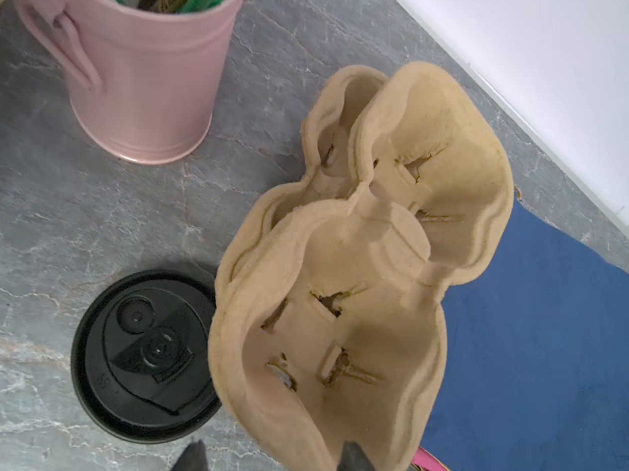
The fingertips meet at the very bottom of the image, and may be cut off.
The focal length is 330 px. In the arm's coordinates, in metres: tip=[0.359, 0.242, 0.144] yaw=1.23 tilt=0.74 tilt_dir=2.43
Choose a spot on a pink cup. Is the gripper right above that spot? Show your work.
Pink cup: at (142, 63)
Where the gripper would land: (245, 441)
Gap right in the picture: about -0.044 m
Gap up in the picture: about 0.138 m
Picture right, in the arm's axes = (cos(yaw), sin(yaw)) = (cos(1.23), sin(1.23)) = (0.334, 0.942)
Picture up, in the arm's axes = (-sin(yaw), cos(yaw)) = (-0.942, 0.334)
Move = gap right * picture right + gap up * picture up = -0.044 * (0.334, 0.942) + 0.138 * (-0.942, 0.334) = (-0.145, 0.005) m
Target = tip + move = (0.359, 0.242) + (-0.145, 0.005) = (0.214, 0.247) m
Length of the move = sqrt((-0.145)^2 + 0.005^2) = 0.145 m
Lined up (within 0.02 m)? 0.145 >= 0.02, so no
